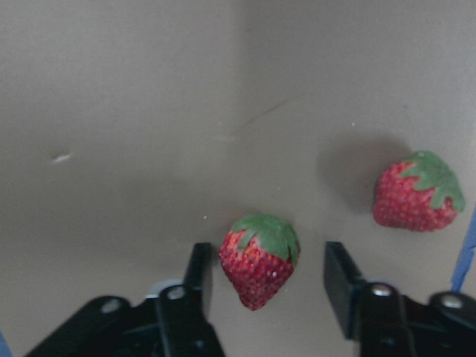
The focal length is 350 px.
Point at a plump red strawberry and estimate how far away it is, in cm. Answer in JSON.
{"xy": [258, 253], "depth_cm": 12.8}
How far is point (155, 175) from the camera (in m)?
0.137
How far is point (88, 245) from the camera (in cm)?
14.5
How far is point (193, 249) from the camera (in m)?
0.146
